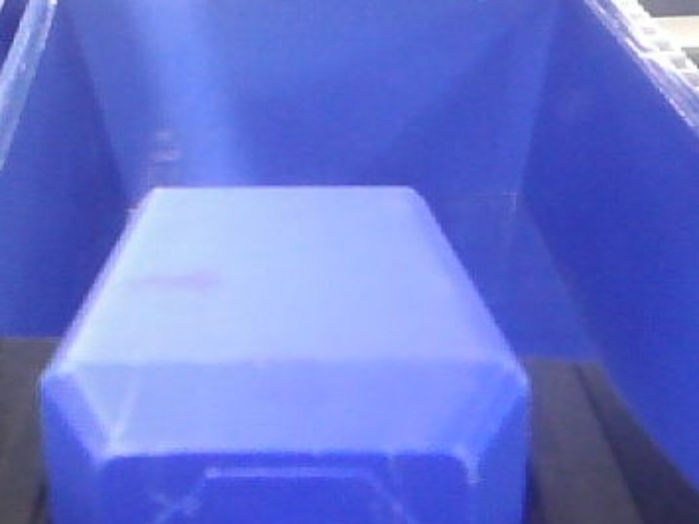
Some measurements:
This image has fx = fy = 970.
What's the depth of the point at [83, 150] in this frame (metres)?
About 0.598 metres.

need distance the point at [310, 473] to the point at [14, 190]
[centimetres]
About 39.8 centimetres.

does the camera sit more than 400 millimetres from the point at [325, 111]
Yes.

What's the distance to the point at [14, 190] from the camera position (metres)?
About 0.439 metres.

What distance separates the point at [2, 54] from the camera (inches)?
About 21.5 inches.

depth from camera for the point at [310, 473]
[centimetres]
About 7.5 centimetres.

